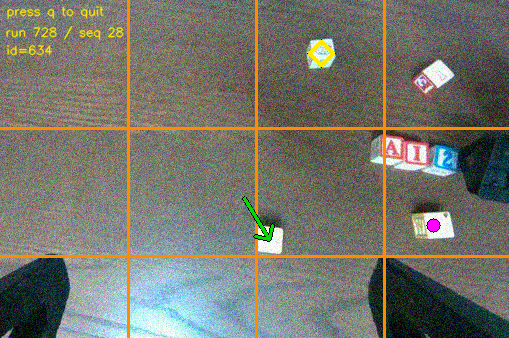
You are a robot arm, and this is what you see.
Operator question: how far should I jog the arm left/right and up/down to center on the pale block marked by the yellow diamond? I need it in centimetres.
14.3 to the right, 0.2 up

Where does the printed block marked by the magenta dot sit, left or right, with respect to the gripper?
right

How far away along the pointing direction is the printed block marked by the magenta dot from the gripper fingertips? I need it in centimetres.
23.9

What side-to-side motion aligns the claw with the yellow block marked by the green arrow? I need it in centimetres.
6.4 to the right

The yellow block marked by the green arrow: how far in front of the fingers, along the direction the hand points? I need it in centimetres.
23.9

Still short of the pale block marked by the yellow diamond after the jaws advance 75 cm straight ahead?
no

